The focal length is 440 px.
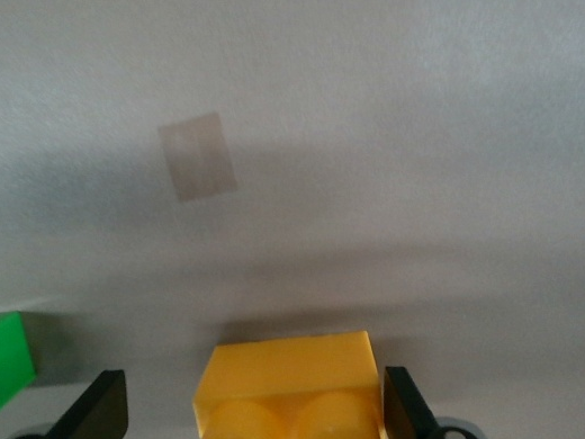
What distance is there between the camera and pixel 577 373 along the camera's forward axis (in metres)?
0.17

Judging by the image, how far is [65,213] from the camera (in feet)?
0.55

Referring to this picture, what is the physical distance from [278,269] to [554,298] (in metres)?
0.11

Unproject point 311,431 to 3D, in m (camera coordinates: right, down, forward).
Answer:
(0.006, 0.064, 0.133)

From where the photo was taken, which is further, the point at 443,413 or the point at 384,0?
the point at 443,413

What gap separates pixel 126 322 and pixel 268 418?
0.241ft

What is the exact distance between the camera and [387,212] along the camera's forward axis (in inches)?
6.46

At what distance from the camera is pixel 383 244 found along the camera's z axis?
0.17 meters

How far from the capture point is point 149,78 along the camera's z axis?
15.6 cm

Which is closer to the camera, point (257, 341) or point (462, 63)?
point (462, 63)

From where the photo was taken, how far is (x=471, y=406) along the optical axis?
0.18 m

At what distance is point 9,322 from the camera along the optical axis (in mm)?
172

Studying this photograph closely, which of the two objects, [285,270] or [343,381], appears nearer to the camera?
[343,381]

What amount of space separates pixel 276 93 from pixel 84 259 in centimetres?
9.9

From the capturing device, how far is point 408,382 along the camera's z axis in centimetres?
13.7

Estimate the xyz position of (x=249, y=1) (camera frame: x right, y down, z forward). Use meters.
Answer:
(-0.015, -0.076, 0.150)

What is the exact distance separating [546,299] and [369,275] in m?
0.07
